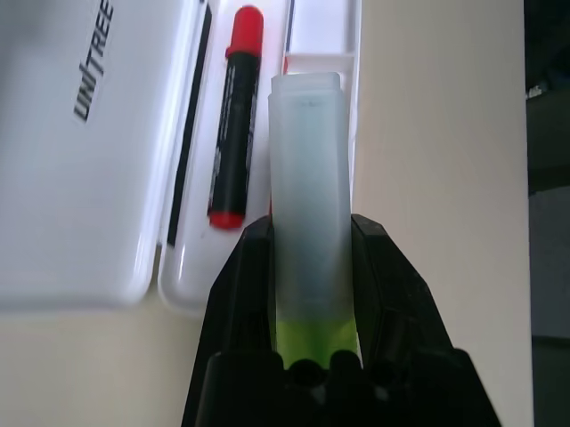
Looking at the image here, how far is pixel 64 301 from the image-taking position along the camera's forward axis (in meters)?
0.14

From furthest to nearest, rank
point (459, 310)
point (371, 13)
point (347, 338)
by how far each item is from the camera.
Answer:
point (371, 13) > point (459, 310) > point (347, 338)

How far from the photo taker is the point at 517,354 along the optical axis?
15.1 cm

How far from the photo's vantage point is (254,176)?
17.9 centimetres

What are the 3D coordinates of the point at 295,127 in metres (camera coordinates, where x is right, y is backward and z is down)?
(0.003, -0.114, -0.028)

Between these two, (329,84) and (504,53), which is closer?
(329,84)

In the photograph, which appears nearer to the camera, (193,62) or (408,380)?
(408,380)

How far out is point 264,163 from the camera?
0.18 metres

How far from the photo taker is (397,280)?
8.7 centimetres

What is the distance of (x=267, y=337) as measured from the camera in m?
0.07

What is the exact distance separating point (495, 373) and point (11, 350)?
221mm

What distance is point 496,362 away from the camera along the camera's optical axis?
0.497 feet

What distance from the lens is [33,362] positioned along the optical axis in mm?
164

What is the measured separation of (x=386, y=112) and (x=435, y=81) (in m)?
0.03

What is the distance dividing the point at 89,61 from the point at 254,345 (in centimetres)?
12.8

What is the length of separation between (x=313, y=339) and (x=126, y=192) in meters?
0.11

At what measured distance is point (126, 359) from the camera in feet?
0.53

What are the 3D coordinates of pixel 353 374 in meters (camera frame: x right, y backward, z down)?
(0.012, -0.061, 0.028)

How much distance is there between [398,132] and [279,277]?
0.11 metres

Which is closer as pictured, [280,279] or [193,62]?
[280,279]

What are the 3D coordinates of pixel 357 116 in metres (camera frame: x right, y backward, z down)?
(0.038, -0.186, -0.052)

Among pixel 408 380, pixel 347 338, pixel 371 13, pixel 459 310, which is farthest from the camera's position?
pixel 371 13

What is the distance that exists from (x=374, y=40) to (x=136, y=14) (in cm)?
12.4
